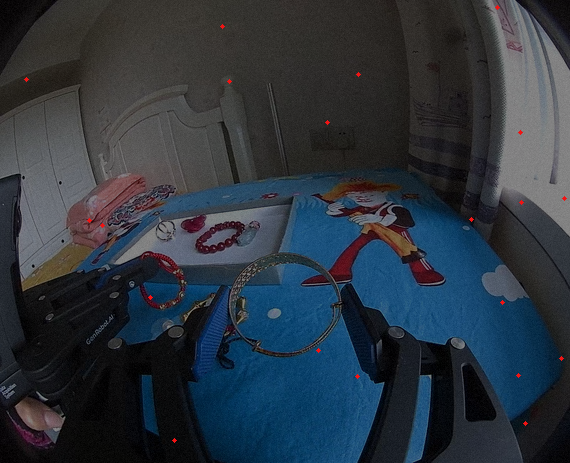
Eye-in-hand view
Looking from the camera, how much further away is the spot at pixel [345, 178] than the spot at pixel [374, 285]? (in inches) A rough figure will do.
Around 12 inches
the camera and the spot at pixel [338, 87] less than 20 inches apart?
No
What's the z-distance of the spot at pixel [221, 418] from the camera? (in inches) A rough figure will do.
Around 4 inches
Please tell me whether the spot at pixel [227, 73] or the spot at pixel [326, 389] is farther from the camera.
The spot at pixel [227, 73]
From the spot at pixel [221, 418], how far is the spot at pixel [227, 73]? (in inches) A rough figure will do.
Around 42 inches
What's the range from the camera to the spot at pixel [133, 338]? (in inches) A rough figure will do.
Around 7 inches
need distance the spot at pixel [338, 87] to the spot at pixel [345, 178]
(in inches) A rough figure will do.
Around 17 inches
